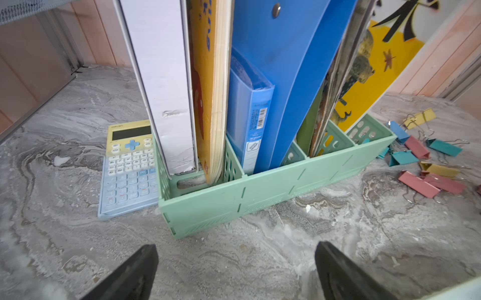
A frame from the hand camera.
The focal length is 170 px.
<question>If the image gets a direction arrow showing which way the pink binder clip at x=431, y=178 must move to reach the gripper, does it point left or right?</question>
<answer>left</answer>
<question>First claim: the pink binder clip at x=431, y=178 is closer to the camera than the blue folder at x=289, y=45. Second claim: the blue folder at x=289, y=45 is closer to the camera than the pink binder clip at x=431, y=178. Which should be rejected, the second claim or the first claim?</question>
<answer>the first claim</answer>
<question>Seen by the camera, which item is not farther left, the blue folder at x=289, y=45 or the pink binder clip at x=431, y=178?</question>
<answer>the pink binder clip</answer>
<question>Would the blue folder at x=289, y=45 need a longer hook than the pink binder clip at x=431, y=178 to pull it in to the camera?</question>
<answer>no</answer>
